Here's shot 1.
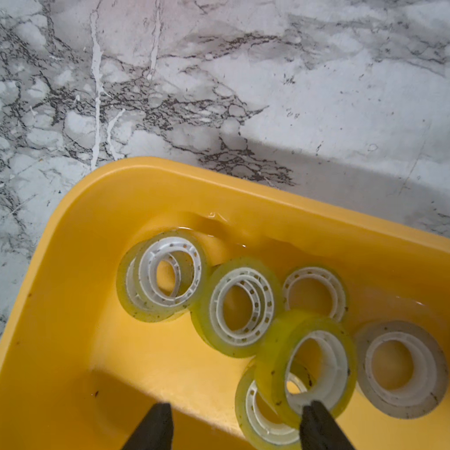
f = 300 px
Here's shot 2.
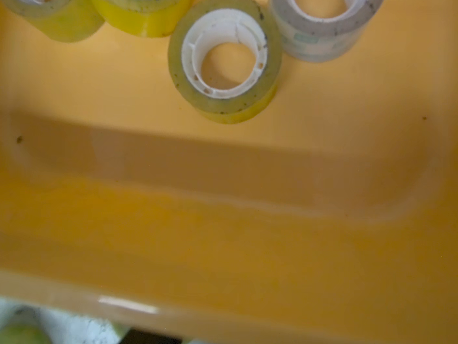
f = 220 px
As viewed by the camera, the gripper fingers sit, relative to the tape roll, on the left.
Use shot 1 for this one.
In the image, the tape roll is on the right.
